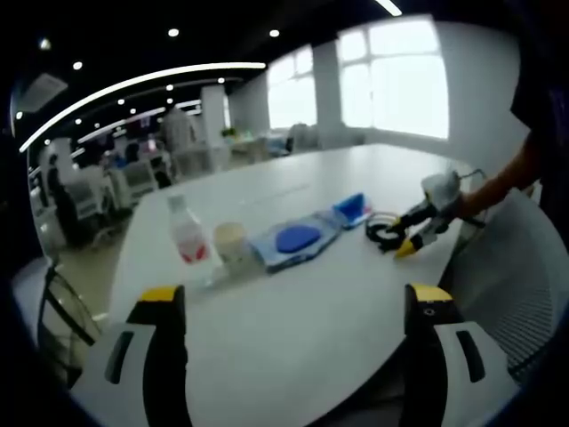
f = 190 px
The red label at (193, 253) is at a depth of 27 cm.
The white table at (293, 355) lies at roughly 19 cm from the camera.
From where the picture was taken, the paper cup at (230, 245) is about 30 cm away.
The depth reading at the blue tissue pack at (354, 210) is 50 cm.
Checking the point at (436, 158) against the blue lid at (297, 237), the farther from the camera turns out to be the point at (436, 158).
